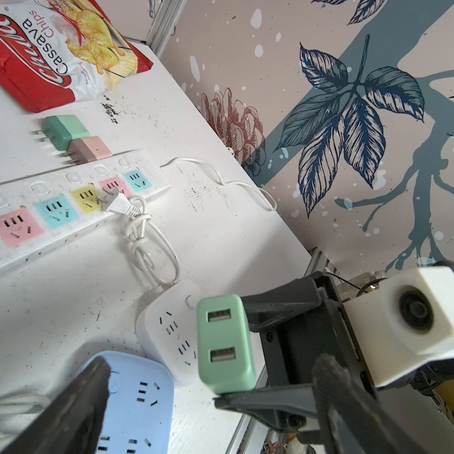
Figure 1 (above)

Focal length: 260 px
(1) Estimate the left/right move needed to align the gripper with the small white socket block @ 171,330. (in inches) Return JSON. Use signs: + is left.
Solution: {"left_in": 1.7}
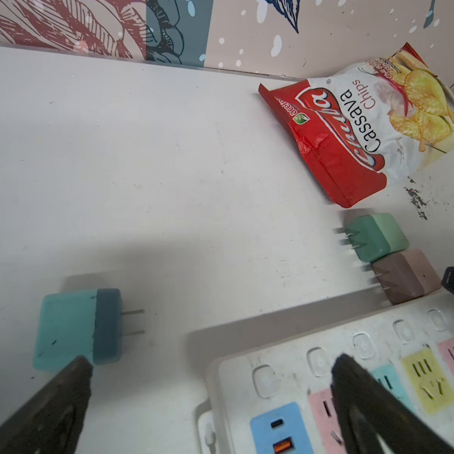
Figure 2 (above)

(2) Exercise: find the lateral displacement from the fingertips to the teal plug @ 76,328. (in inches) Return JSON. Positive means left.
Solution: {"left_in": 3.1}
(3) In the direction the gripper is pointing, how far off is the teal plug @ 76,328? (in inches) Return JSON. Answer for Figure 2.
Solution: {"estimate_in": 1.9}
